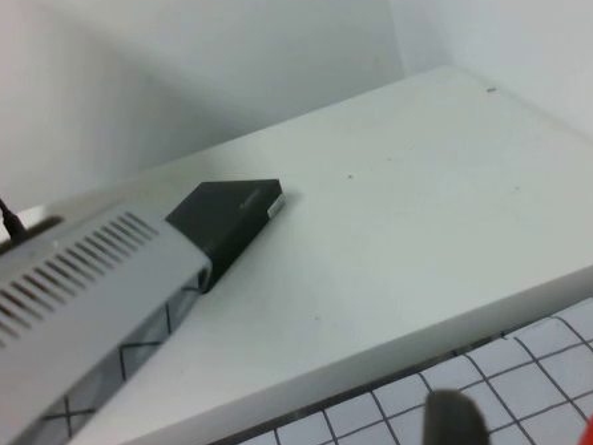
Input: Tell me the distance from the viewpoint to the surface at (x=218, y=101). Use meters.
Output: 1.273m.
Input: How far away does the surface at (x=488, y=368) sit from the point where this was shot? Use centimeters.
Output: 61.1cm.
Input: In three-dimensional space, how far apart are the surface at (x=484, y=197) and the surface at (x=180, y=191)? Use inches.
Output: 16.5in.
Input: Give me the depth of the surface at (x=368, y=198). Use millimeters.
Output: 907mm.
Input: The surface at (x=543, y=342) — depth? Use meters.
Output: 0.621m.
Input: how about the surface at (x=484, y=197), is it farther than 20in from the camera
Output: Yes.
